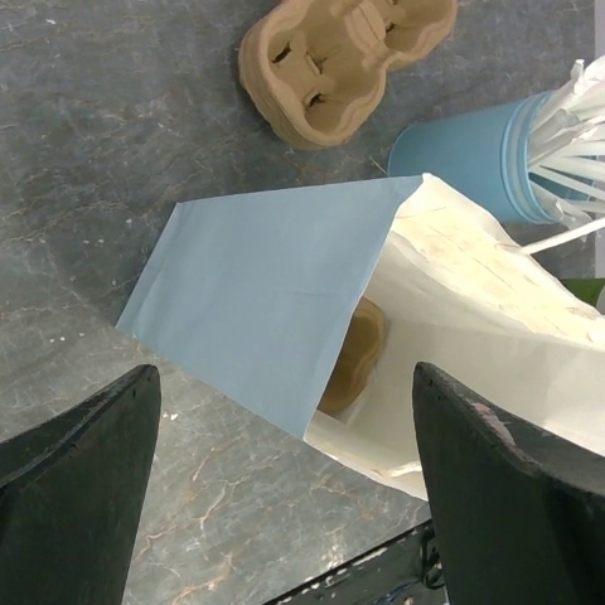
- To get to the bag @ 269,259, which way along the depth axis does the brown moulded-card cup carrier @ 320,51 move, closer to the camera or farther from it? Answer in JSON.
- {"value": "closer"}
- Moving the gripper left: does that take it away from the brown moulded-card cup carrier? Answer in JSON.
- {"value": true}
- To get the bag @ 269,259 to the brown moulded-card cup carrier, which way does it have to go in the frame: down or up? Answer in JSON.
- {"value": "up"}
